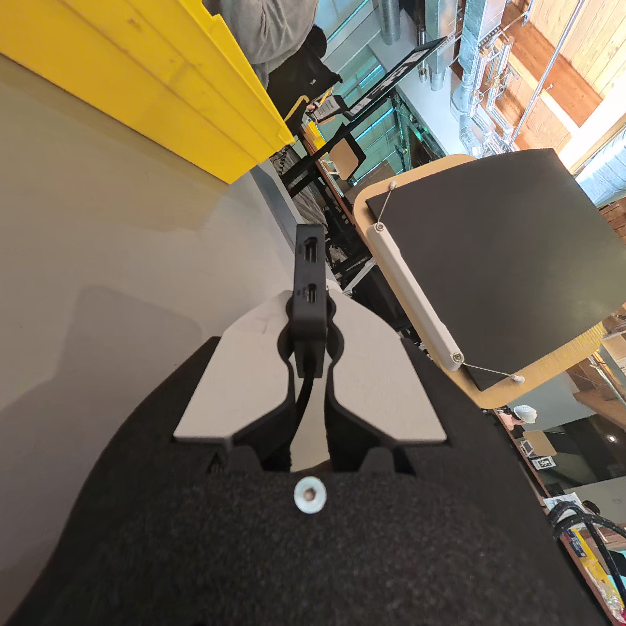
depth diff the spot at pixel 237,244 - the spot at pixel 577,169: -284.2 cm
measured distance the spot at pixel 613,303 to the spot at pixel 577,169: 422.4 cm
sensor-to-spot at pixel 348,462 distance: 19.3 cm
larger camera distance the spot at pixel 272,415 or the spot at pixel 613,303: the spot at pixel 613,303
